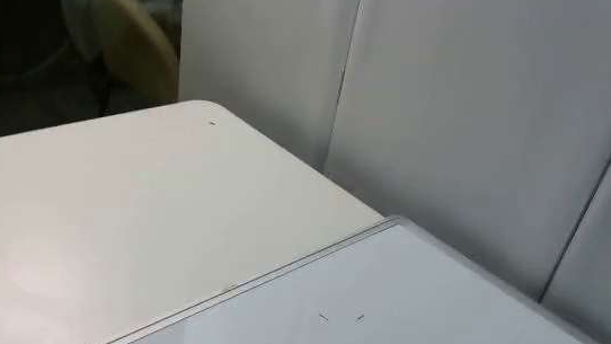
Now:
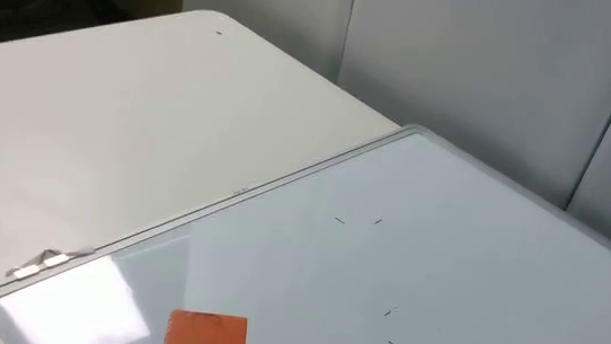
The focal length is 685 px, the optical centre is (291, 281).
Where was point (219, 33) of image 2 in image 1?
[212, 123]
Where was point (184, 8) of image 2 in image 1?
[180, 95]
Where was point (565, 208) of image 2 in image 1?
[540, 300]
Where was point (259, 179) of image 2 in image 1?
[249, 274]
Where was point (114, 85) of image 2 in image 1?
[111, 179]
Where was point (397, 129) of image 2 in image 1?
[380, 220]
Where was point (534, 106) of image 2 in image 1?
[509, 204]
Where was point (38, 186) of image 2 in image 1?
[37, 285]
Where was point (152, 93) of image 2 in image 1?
[148, 186]
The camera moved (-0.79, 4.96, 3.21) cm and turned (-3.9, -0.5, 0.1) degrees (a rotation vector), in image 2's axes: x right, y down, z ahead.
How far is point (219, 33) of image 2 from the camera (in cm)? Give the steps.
Same point in image 1: (212, 123)
Lens distortion: small
With the camera's turn undone = (212, 123) rotated by (3.9, 0.5, -0.1) degrees = (216, 73)
Parallax in y = 73 - 33 = 40 px
Pixels from centre = 73 - 281 = -208 px
Depth = (focal length × move down - pixels from centre × move ahead) / parallax = (685 × 4.96 - (-208) × 3.21) / 40 = (3397.6 - (-667.68)) / 40 = 4065.28 / 40 = 101.6 cm
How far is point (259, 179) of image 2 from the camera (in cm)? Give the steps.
Same point in image 1: (249, 274)
Lens distortion: small
With the camera's turn undone = (249, 274) rotated by (3.9, 0.5, -0.1) degrees = (255, 227)
Parallax in y = 227 - 179 = 48 px
Pixels from centre = 227 - 281 = -54 px
Depth = (focal length × move down - pixels from centre × move ahead) / parallax = (685 × 4.96 - (-54) × 3.21) / 48 = (3397.6 - (-173.34)) / 48 = 3570.94 / 48 = 74.4 cm
